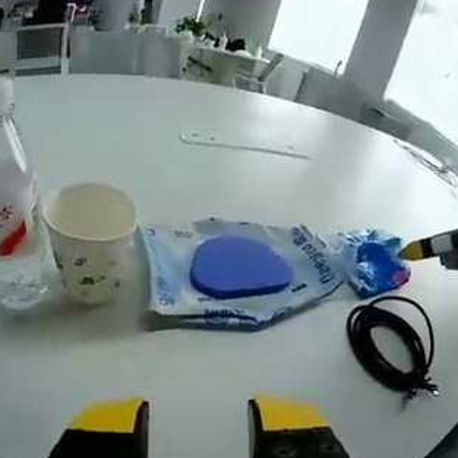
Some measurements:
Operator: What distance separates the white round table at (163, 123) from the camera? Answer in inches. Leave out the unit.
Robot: 22.8
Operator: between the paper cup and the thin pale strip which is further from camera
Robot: thin pale strip
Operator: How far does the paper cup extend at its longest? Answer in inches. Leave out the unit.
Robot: 3.9
